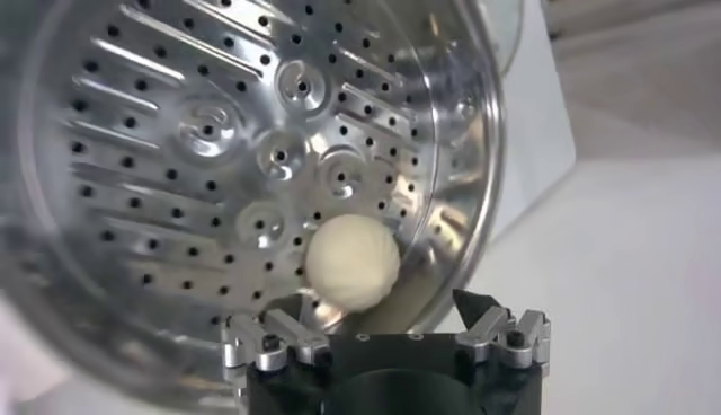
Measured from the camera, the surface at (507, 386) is 133 mm away.
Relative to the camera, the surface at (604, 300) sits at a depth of 433 mm.
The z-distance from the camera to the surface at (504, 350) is 147 mm.
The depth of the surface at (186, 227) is 240 mm.
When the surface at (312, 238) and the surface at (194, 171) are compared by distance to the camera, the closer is the surface at (194, 171).
